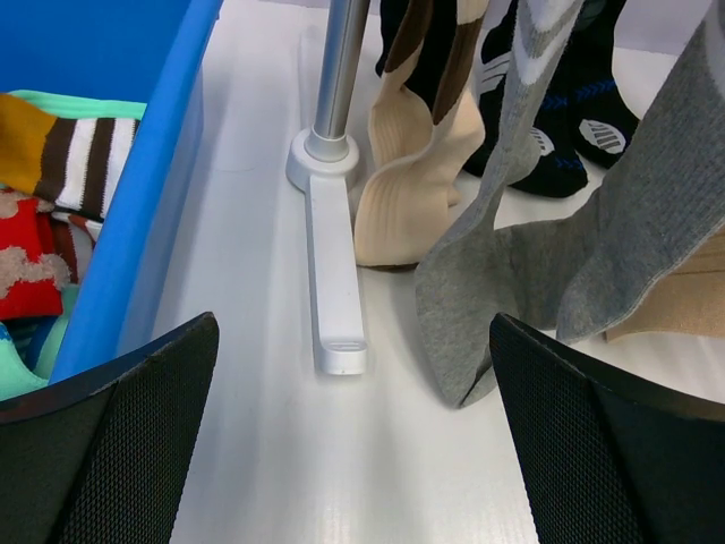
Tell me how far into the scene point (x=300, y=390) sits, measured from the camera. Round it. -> approx. 27 cm
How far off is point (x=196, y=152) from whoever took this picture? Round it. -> approx. 36 cm
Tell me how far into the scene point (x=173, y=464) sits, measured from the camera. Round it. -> approx. 11 cm
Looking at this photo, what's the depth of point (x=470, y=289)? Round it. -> approx. 28 cm
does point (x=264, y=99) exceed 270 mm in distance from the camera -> yes
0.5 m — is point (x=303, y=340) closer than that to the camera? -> yes
